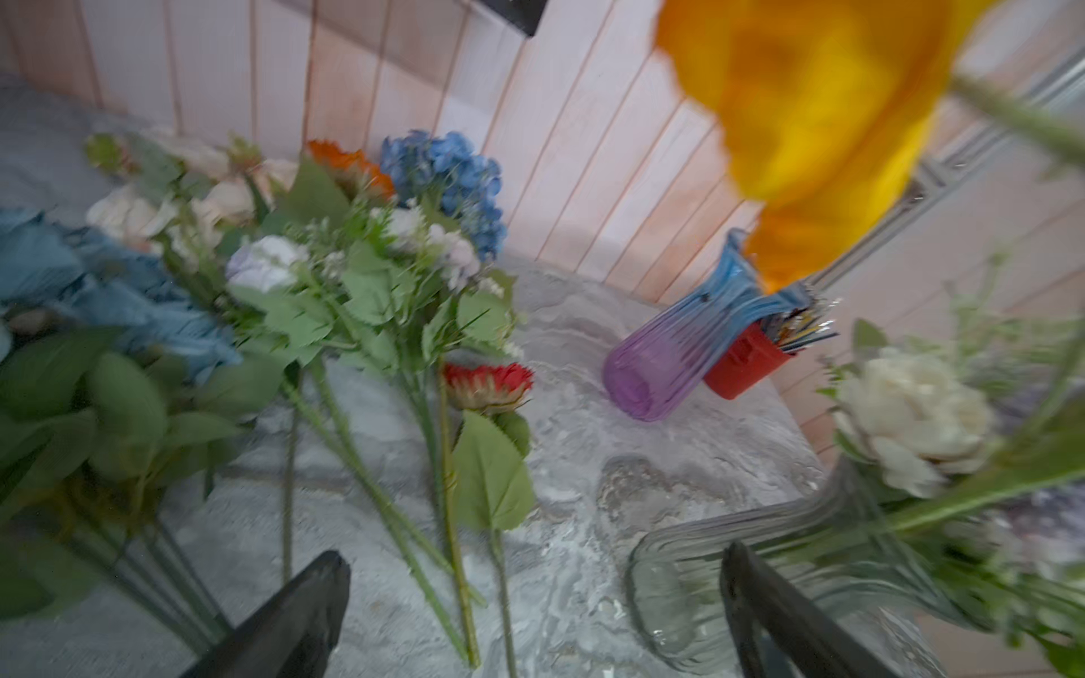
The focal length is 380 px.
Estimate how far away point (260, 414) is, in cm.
28.7
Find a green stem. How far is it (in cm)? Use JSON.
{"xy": [495, 535], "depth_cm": 30.5}
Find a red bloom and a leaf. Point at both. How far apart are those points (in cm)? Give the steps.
Red bloom: at (487, 389), depth: about 33.0 cm
Leaf: at (495, 495), depth: about 31.3 cm
Offset across the image: about 8.0 cm
Depth offset = 33.0 - 31.3 = 1.7 cm
Straight-line distance = sqrt(offset across the image^2 + depth offset^2) = sqrt(8.0^2 + 1.7^2) = 8.2 cm
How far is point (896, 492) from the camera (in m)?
0.191
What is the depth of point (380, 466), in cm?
30.6
